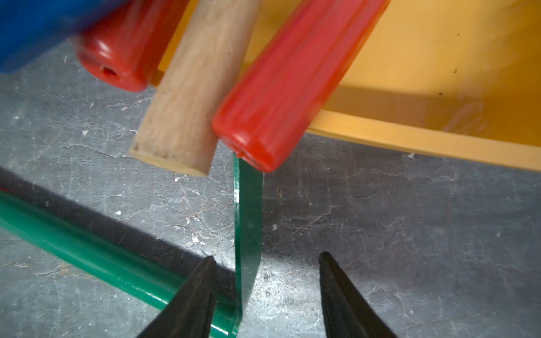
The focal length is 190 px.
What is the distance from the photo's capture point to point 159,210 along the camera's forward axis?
6.17 inches

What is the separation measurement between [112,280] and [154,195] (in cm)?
5.9

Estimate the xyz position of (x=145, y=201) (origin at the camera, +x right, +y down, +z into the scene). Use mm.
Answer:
(-101, 30, 159)

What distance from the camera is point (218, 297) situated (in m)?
0.14

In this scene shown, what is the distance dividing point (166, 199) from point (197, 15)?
132 mm

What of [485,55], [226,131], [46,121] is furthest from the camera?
[46,121]

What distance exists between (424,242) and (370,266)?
0.04 m

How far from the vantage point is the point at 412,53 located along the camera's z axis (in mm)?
142

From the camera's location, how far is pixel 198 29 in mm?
64

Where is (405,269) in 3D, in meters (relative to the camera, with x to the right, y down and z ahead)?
(0.099, 0.070, 0.134)

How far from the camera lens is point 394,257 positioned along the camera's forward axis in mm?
135

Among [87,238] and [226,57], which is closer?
[226,57]

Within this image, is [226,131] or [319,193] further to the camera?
[319,193]

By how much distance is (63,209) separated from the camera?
0.547 ft

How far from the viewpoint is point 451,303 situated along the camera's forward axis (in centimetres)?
12.9

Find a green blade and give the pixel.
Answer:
(248, 219)

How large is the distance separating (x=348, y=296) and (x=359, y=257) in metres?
0.08

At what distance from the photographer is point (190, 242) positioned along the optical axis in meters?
0.15
